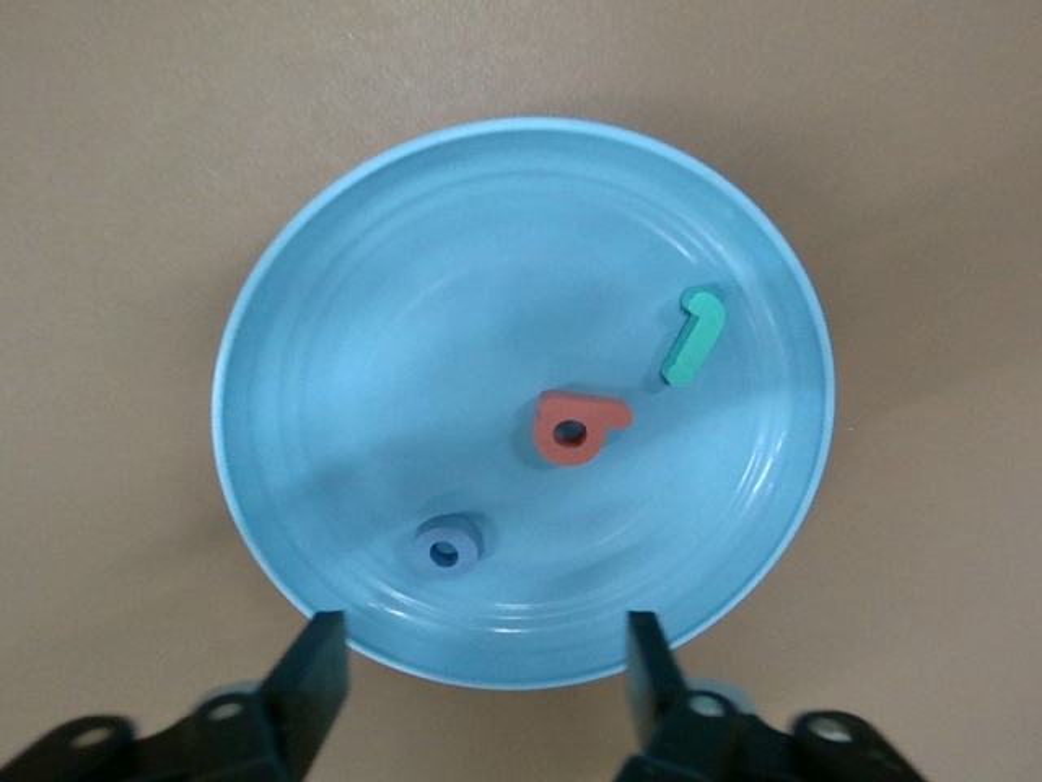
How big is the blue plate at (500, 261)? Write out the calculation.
Real size ~ 19.4 cm
Edges: (214, 404), (832, 404)
Size in the image = 832 - 214 = 618 px
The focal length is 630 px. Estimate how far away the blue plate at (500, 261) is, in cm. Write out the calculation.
Distance = focal length * real size / size in the image = 630 * 19.4 / 618 = 19.8 cm
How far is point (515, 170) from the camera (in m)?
0.184
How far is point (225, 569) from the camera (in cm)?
23.6
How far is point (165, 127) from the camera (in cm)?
18.3
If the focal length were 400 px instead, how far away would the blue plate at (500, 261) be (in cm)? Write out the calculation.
Distance = focal length * real size / size in the image = 400 * 19.4 / 618 = 12.6 cm
